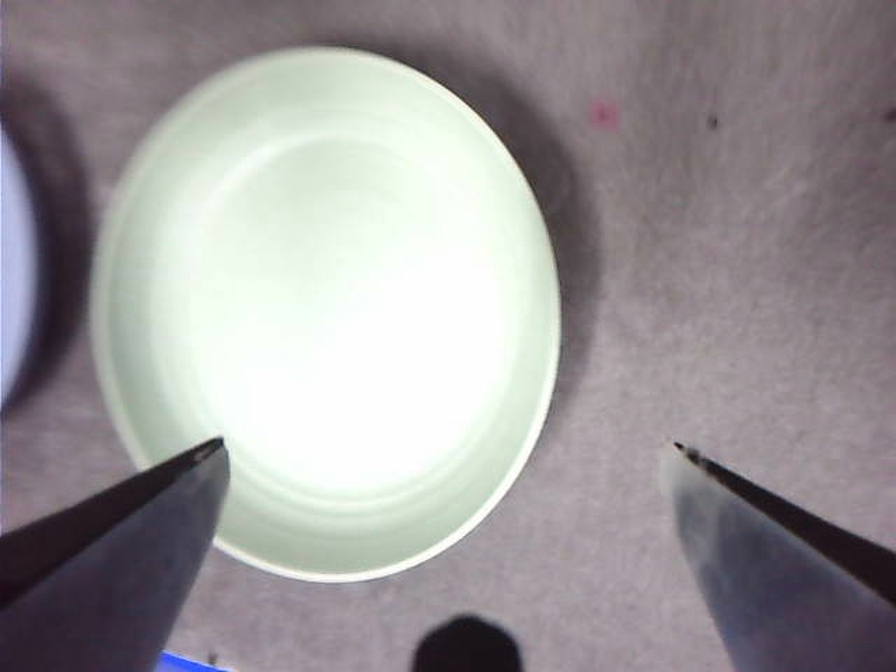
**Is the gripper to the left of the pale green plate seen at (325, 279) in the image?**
no

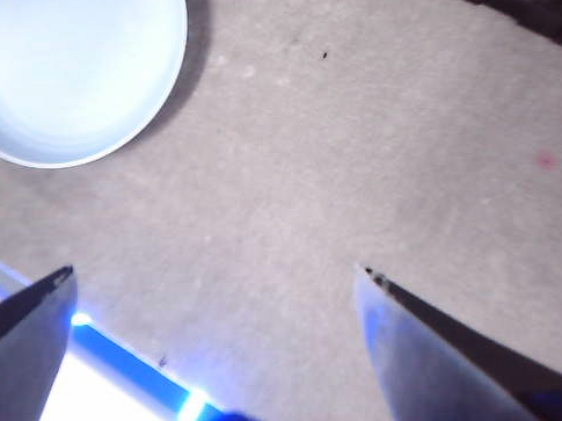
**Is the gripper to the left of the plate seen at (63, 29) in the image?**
no

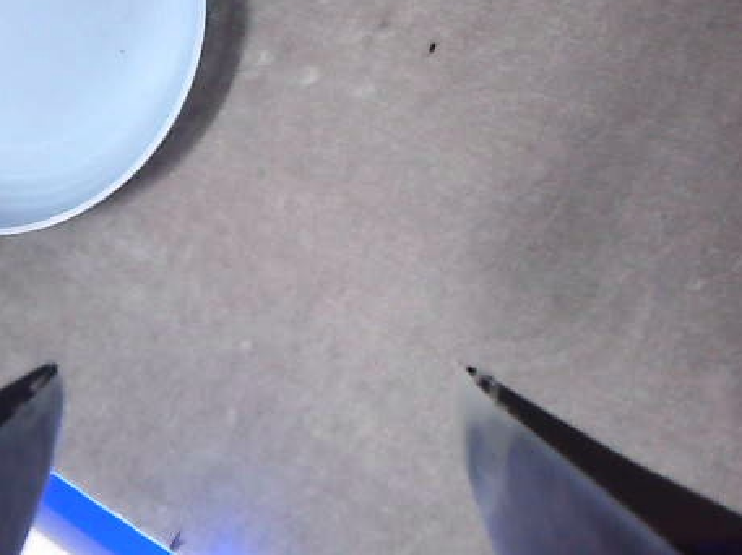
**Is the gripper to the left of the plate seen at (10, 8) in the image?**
no

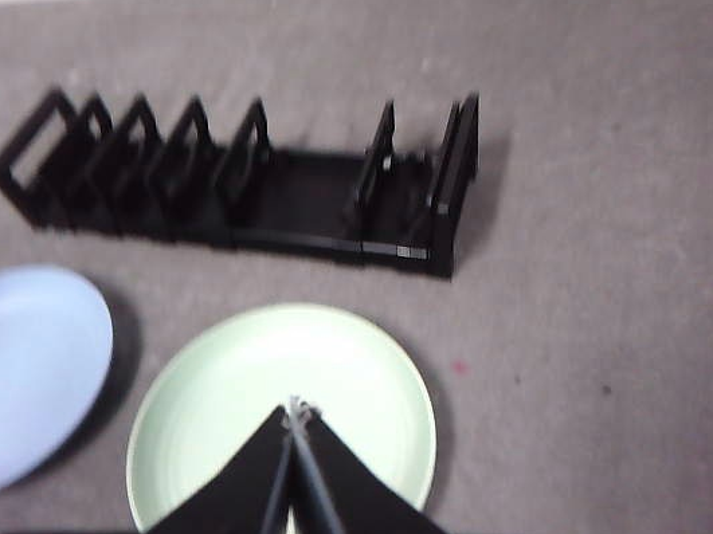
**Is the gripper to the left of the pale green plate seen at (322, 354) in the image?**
yes

